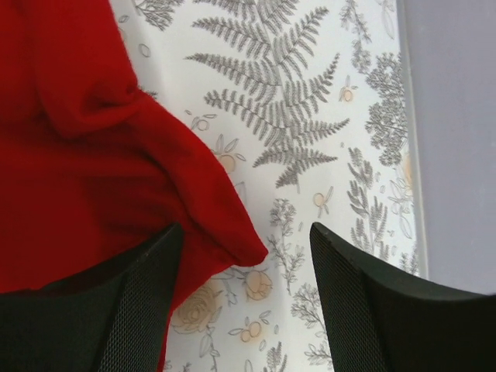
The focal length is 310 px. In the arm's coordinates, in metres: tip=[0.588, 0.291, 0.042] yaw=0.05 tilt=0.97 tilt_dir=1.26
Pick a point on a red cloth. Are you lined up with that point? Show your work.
Red cloth: at (101, 167)
Going straight down, the gripper lands at: (245, 228)
Error right in the picture ≈ -0.065 m
Error up in the picture ≈ 0.028 m
Picture right, in the arm's axes = (cos(yaw), sin(yaw)) = (cos(0.05), sin(0.05)) = (0.999, 0.050)
Picture up, in the arm's axes = (-sin(yaw), cos(yaw)) = (-0.050, 0.999)
Move = error right × picture right + error up × picture up = -0.065 × (0.999, 0.050) + 0.028 × (-0.050, 0.999) = (-0.066, 0.025) m
New position = tip + move = (0.588, 0.291) + (-0.066, 0.025) = (0.522, 0.316) m
Length of the move = √((-0.066)² + 0.025²) = 0.071 m
Lined up (within 0.02 m)? 0.071 ≥ 0.02, so no
